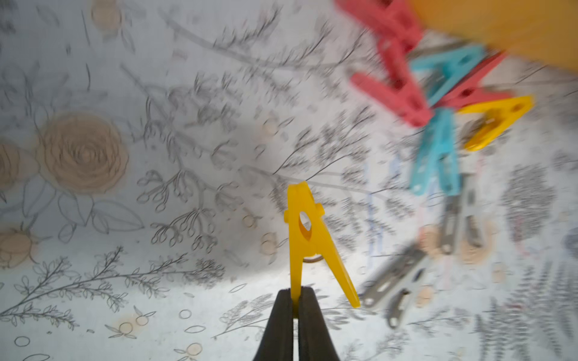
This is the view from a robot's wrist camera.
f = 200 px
How far apart, point to point, are the single yellow clothespin at (308, 237) and the spot at pixel (218, 157)? Report lengths in centimeters. Digits only.
=> 7
Has the spot at pixel (194, 120) got more than 5 cm of space between it and the camera? Return a boolean.
=> true
For this image, determine the depth of the single yellow clothespin at (308, 237). Report lengths in centimeters. Digits only.
=> 9
